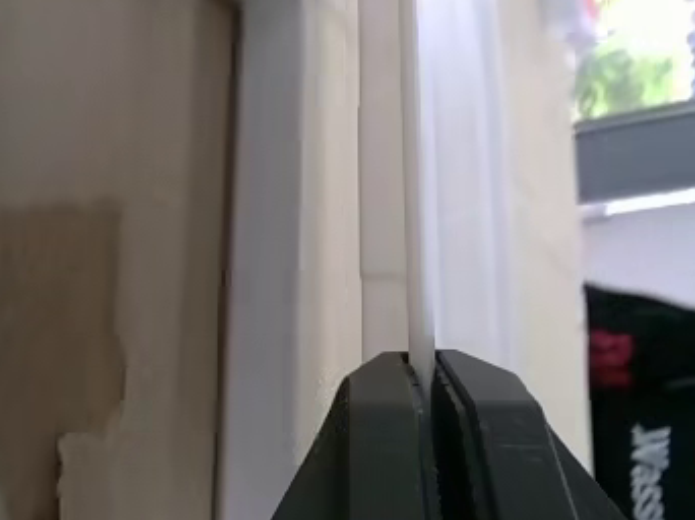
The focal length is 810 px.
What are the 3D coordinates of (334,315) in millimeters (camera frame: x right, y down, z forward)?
(-3, 14, 203)

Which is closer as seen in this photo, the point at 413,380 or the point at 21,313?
the point at 413,380

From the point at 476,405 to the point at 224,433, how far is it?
99mm

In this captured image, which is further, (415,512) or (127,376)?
(127,376)

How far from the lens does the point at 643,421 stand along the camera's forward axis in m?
0.85

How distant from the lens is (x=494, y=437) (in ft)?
0.24

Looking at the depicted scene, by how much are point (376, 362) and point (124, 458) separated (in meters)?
0.07

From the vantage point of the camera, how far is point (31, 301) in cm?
12.2

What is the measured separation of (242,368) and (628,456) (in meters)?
0.76

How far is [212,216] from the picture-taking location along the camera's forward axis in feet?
0.57

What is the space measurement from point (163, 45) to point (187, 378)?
67 millimetres

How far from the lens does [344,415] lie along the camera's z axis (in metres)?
0.08

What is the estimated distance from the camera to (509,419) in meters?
0.07

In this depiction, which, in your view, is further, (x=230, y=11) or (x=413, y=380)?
(x=230, y=11)

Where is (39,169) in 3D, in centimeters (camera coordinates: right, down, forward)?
(-4.9, -1.4, 12.7)

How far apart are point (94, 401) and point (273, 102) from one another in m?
0.09

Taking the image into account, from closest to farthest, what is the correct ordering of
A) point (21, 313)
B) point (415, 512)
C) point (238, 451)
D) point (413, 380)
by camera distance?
point (415, 512), point (413, 380), point (21, 313), point (238, 451)

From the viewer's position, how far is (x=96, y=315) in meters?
0.14

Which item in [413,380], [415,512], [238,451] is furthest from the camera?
[238,451]

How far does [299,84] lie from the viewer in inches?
8.01

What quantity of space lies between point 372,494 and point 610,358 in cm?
86.6

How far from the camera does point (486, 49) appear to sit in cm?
21.4

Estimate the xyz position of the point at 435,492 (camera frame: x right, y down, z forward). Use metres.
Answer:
(0.008, 0.020, 0.068)
